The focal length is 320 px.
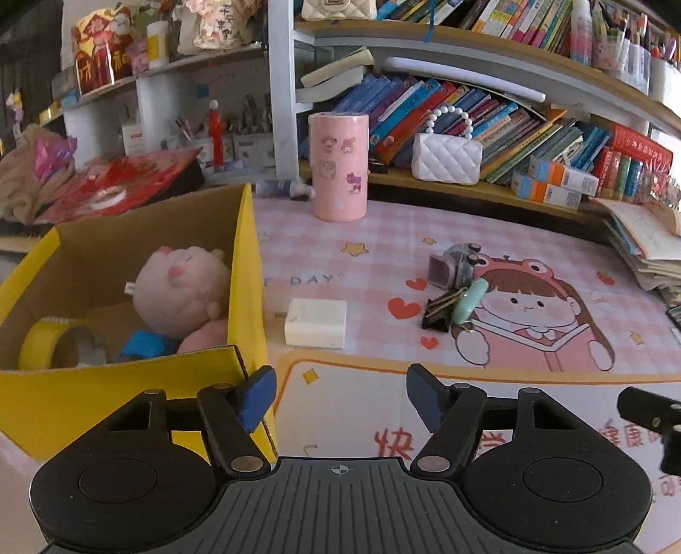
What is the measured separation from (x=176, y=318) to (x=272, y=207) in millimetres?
356

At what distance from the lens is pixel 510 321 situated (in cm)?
30.6

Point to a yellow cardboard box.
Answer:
[251, 272]

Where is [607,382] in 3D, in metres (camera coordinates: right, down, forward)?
(0.270, 0.089, 0.230)

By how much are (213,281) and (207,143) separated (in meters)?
0.638

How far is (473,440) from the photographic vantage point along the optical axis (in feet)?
0.216

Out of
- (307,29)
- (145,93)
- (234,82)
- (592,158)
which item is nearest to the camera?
(307,29)

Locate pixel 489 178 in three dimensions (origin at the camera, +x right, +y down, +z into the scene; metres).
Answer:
(0.291, -0.229, 0.550)

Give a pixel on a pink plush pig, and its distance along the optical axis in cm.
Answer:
(181, 287), 21.2 cm

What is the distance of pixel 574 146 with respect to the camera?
1.525ft

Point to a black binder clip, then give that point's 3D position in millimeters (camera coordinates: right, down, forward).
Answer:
(438, 309), at (93, 14, 296)

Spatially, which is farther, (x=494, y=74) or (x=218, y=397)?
(x=494, y=74)

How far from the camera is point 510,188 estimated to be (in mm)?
543

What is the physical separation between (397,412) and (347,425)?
39 millimetres

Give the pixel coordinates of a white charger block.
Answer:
[316,323]

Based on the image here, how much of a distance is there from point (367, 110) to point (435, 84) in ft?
0.468

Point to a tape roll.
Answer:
[51,345]

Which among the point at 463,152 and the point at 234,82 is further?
the point at 234,82

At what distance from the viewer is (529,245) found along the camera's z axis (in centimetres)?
44.5

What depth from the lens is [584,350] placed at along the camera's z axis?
0.875 ft

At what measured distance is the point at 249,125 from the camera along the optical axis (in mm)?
692

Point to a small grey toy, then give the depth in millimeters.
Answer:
(453, 266), 328 millimeters

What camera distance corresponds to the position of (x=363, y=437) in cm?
21.1
